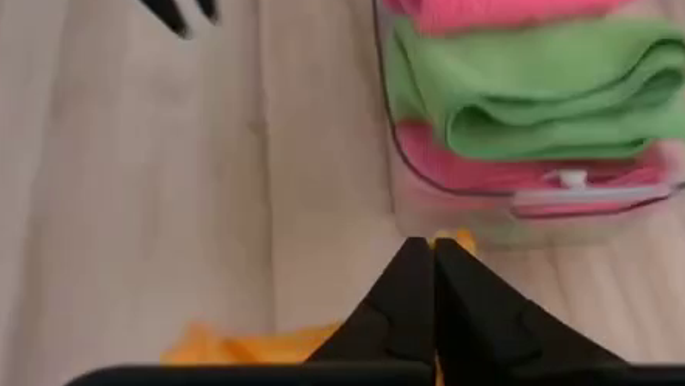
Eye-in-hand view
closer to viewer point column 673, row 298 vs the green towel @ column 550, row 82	the green towel @ column 550, row 82
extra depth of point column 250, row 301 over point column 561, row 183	5.7cm
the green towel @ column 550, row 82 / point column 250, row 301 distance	19.8cm
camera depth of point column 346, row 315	28.4cm
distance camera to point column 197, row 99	34.6cm
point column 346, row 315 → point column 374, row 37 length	20.2cm
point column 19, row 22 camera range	37.4cm
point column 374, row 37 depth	36.7cm
